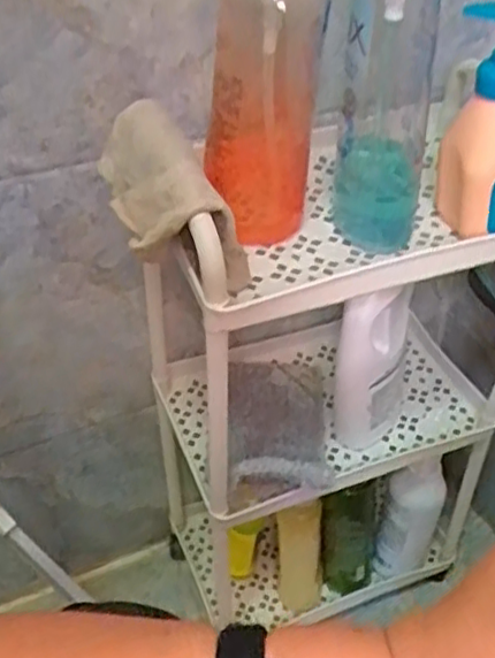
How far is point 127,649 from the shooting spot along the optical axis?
0.991 feet

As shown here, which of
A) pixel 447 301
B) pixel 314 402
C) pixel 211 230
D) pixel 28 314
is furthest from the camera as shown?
pixel 447 301

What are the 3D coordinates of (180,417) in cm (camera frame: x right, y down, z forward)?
(-7.0, 9.2, 77.8)

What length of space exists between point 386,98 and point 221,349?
213 millimetres

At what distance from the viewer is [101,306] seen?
72.5 cm

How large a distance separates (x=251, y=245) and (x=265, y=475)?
8.04 inches

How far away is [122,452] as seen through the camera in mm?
851

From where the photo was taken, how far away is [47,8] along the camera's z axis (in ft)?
1.788

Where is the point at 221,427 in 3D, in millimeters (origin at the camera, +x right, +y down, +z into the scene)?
(-21, 80, 606)

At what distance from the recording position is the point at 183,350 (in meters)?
0.781

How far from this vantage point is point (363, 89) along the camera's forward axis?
51.5 cm

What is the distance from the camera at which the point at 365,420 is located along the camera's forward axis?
2.340 ft

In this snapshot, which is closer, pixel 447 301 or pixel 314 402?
pixel 314 402

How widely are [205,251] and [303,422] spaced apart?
0.331 m

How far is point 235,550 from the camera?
86.9 cm

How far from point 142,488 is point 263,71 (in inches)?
21.40

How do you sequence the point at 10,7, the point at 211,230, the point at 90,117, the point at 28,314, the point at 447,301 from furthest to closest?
the point at 447,301 → the point at 28,314 → the point at 90,117 → the point at 10,7 → the point at 211,230

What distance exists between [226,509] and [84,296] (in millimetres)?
238

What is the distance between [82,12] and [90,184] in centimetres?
13.3

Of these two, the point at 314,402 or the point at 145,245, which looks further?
the point at 314,402

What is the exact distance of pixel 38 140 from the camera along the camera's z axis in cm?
59.0

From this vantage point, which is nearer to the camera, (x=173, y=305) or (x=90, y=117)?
(x=90, y=117)

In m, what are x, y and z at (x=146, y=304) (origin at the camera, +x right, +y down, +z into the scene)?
(-0.095, -0.023, 0.717)
